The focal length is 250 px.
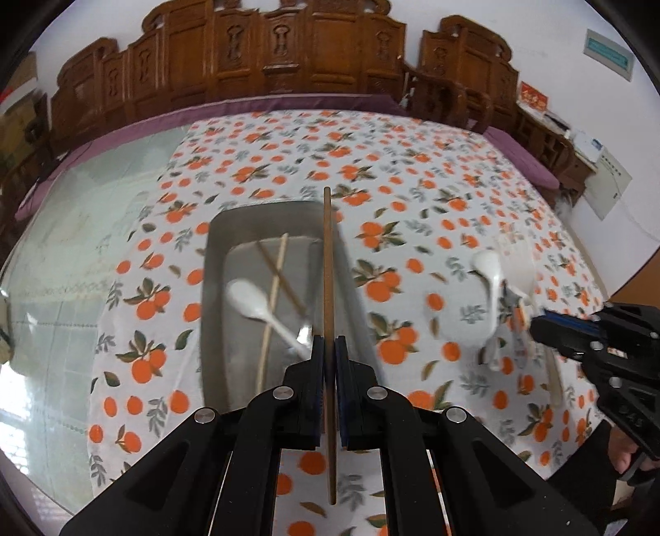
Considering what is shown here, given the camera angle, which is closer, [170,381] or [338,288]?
[170,381]

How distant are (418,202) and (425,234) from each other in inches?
2.67

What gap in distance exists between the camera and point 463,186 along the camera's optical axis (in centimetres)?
39.9

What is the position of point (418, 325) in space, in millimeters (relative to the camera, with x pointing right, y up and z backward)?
(89, -45, -241)

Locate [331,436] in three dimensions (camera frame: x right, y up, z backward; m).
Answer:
(0.001, -0.083, -0.117)

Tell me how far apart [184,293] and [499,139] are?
1392mm

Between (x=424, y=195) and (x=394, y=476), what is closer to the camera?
(x=394, y=476)

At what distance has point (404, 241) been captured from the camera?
11.88 inches

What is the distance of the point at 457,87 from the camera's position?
567mm

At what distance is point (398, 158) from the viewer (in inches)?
16.67

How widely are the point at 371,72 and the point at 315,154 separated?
3.152 feet

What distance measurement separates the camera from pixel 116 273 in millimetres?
237

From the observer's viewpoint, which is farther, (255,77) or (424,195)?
(255,77)

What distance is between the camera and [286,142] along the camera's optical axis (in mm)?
424

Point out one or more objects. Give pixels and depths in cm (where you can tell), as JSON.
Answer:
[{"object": "white plastic spoon", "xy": [256, 303], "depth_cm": 21.7}, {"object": "long dark brown wooden chopstick", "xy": [328, 264]}]

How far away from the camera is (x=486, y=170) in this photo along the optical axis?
461mm

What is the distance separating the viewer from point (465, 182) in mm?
409

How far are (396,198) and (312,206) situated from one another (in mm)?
158
